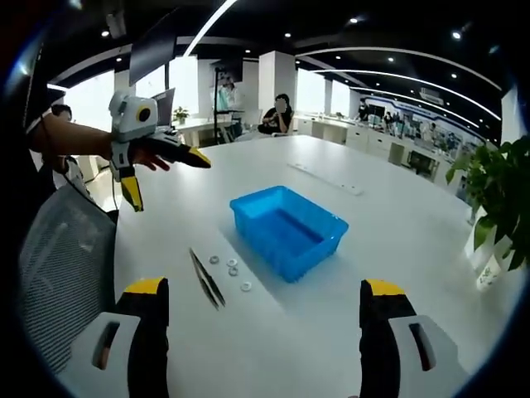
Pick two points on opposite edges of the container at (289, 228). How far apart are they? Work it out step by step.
Actual size ≈ 13.2 cm
Opposite edges: (255, 253), (309, 199)
Apparent size = √((309 − 255)² + (253 − 199)²) = 76 px
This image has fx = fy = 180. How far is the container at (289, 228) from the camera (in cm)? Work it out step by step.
Distance from the camera = focal length × actual size / apparent size = 180 × 13.2 / 76 = 31.3 cm
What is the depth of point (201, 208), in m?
0.371
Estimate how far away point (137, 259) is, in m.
0.228
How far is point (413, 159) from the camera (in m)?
2.212
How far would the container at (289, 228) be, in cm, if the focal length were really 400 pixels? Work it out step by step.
Distance from the camera = focal length × actual size / apparent size = 400 × 13.2 / 76 = 69.5 cm
